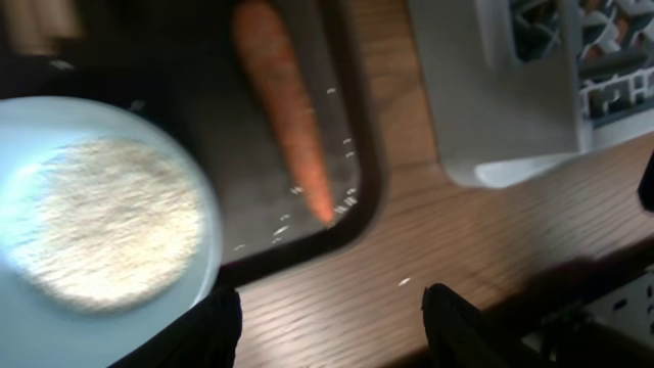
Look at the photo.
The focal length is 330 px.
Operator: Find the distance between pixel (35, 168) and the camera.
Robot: It's about 16.3 cm away.
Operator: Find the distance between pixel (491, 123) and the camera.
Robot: It's about 18.9 cm away.
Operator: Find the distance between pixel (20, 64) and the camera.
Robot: It's about 16.3 cm away.
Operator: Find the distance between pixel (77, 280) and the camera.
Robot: It's about 16.8 cm away.
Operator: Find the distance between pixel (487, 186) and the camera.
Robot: It's about 22.2 cm away.
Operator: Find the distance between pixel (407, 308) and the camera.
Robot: It's about 24.7 cm away.
